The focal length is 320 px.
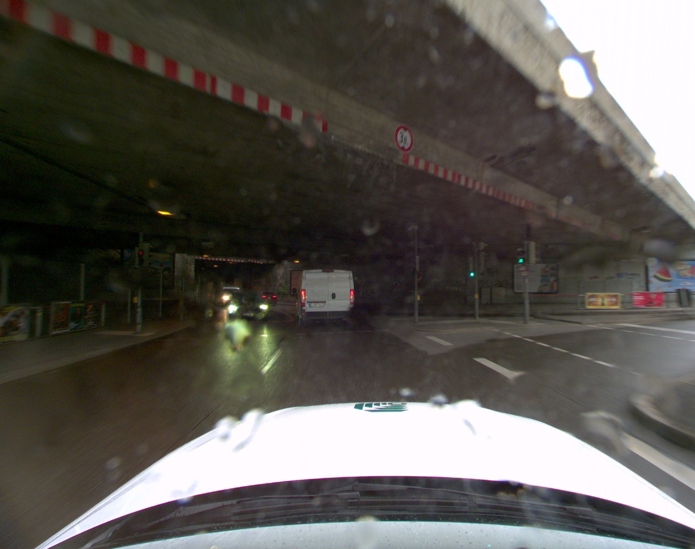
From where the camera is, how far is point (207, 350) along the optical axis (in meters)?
8.31

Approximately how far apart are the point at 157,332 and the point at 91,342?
2469 mm

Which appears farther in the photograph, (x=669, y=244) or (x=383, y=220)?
(x=669, y=244)

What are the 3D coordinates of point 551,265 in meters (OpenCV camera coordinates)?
(18.21, -0.77, 27.18)

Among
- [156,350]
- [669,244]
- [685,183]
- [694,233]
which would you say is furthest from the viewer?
[669,244]

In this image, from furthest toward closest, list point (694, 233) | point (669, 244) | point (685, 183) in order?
point (669, 244), point (694, 233), point (685, 183)

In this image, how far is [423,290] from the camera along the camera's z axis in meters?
31.0

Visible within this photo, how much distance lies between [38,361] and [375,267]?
27720mm

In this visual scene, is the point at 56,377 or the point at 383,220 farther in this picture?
the point at 383,220

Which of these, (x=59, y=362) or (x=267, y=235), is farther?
(x=267, y=235)

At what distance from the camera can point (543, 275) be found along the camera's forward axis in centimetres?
2736

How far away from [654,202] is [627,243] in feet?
19.9

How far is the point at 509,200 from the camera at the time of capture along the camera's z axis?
10.0 metres

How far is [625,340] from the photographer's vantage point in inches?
284

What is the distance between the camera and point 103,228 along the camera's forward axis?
16877 millimetres

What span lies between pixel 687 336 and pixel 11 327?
54.7ft

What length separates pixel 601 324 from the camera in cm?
1050

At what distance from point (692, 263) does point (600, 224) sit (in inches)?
689

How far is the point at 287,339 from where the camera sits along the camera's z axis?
31.5 ft

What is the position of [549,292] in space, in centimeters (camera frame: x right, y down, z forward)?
(1799, 161, 2707)

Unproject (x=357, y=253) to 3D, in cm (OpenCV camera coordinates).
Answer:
(90, -163, 2624)

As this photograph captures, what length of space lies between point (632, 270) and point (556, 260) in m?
5.83

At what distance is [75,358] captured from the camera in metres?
7.42
